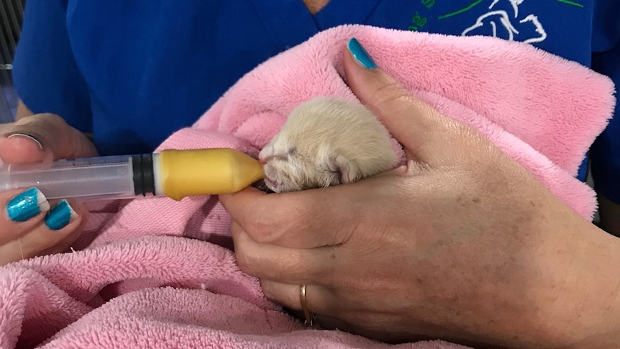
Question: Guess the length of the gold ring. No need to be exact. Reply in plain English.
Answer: A ruler laid along the gold ring would read about 2 centimetres.

